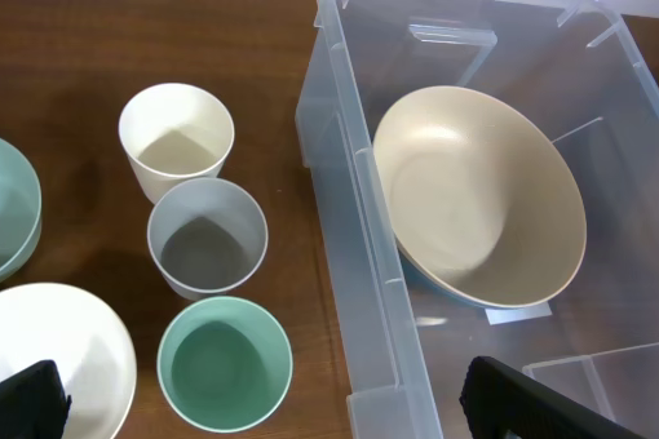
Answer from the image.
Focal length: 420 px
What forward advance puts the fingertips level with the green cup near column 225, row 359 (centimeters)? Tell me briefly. Around 17.2 cm forward.
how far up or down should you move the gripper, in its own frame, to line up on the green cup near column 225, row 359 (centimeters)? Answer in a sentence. The up/down offset of the green cup near column 225, row 359 from the tool axis, in the gripper's frame, is 15.3 cm down.
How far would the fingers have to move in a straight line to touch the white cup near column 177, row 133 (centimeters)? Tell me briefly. About 28.6 cm from the white cup near column 177, row 133.
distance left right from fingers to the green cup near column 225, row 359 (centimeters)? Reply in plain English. Roughly 3.3 cm left for the green cup near column 225, row 359.
